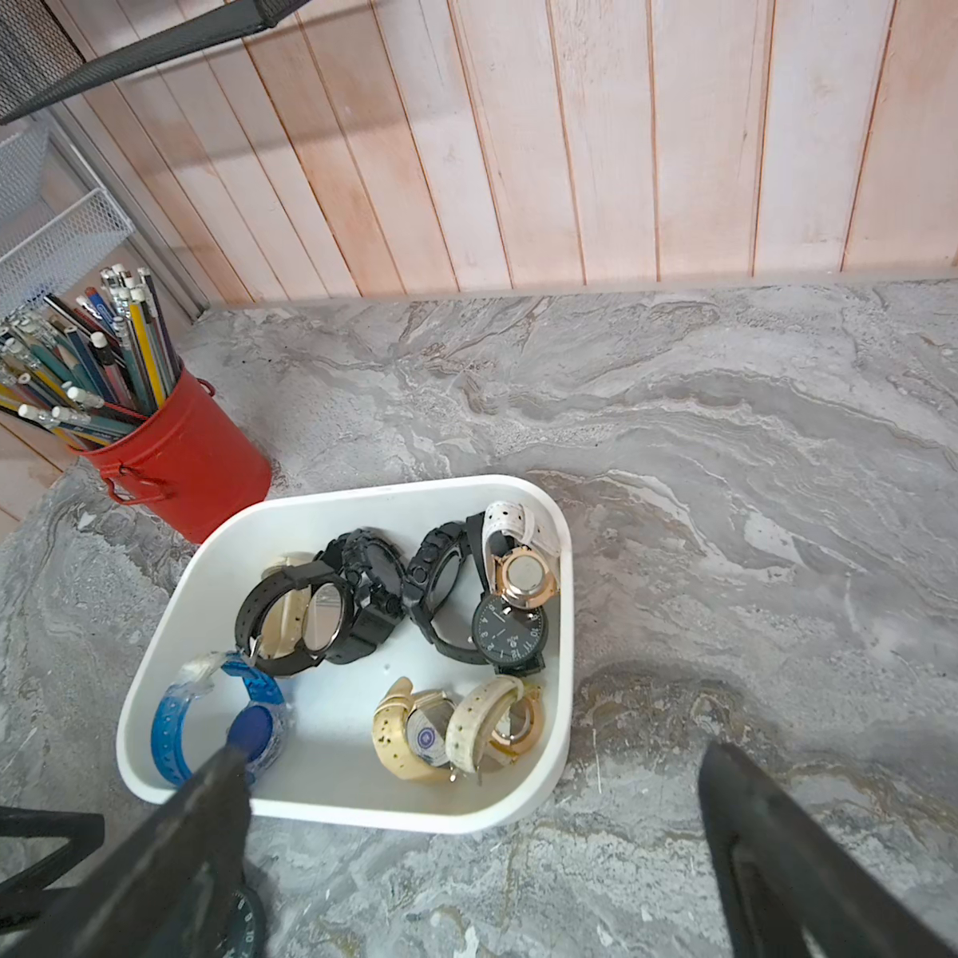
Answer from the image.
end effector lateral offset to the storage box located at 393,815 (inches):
1.4 to the left
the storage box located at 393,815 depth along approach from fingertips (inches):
2.9
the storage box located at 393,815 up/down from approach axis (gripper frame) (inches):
5.0 down
